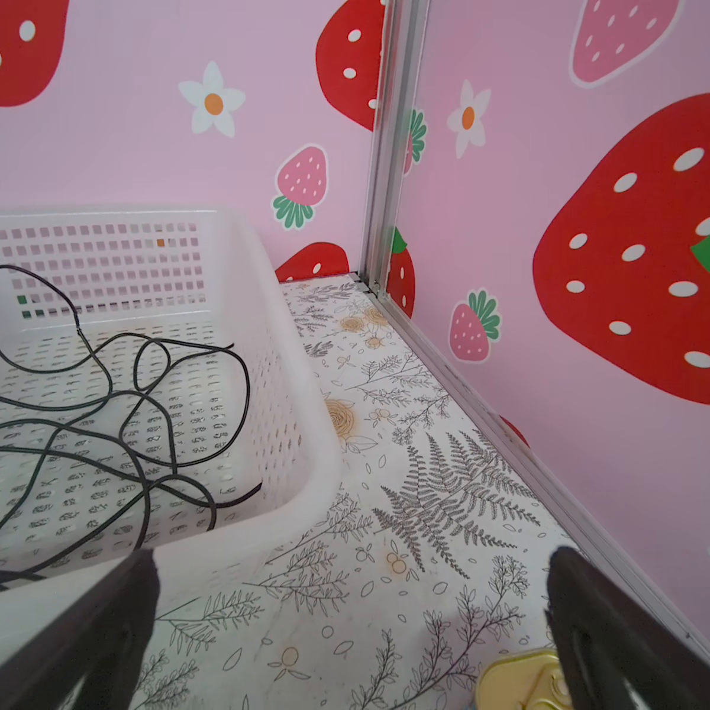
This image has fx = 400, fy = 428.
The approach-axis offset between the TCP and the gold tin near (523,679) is 30 mm.
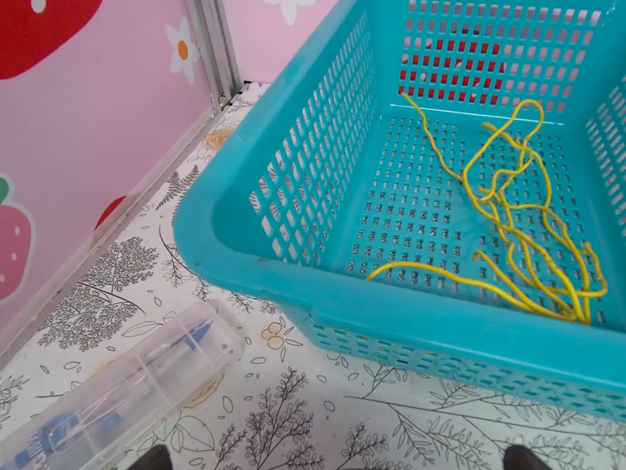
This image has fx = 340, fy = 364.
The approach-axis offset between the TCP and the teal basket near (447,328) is 16 mm.
